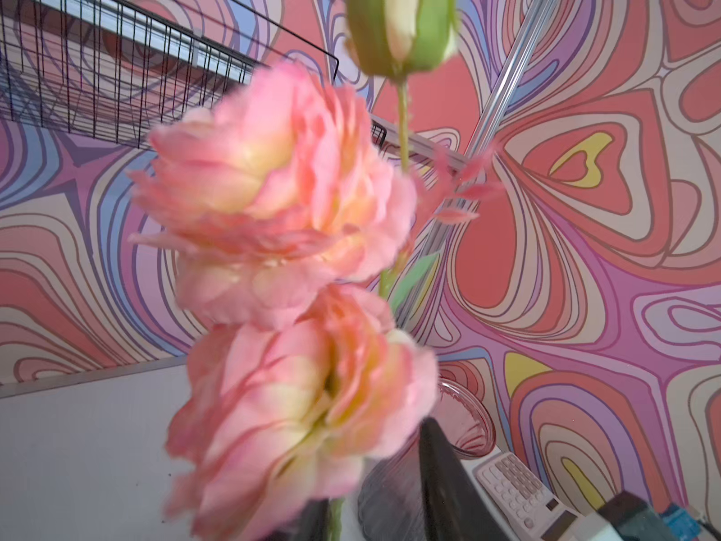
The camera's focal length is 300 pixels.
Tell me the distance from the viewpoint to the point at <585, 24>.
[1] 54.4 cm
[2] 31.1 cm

[1]

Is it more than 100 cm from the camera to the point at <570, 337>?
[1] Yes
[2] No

[2]

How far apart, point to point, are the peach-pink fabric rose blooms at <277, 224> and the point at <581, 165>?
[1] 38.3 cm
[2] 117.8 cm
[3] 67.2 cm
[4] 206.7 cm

[3]

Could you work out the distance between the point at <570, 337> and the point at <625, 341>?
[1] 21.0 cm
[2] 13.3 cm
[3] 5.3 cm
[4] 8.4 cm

[4]

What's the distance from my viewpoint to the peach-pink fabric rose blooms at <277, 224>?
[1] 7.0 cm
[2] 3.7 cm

[1]

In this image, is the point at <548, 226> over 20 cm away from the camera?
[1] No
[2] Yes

[2]

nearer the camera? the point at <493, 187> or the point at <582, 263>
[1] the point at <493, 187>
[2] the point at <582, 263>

[2]

